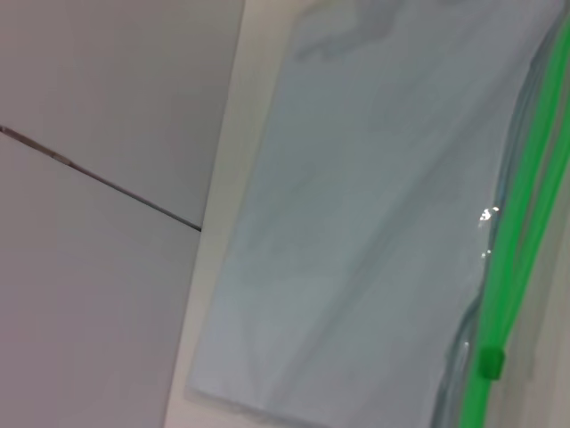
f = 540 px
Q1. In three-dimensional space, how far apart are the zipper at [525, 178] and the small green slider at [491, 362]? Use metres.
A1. approx 0.095 m

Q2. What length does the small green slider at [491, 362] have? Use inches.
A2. close to 0.6 in

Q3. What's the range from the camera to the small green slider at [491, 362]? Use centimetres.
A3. I'd estimate 25.7 cm.

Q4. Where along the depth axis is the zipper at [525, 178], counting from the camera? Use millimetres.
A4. Its depth is about 280 mm.

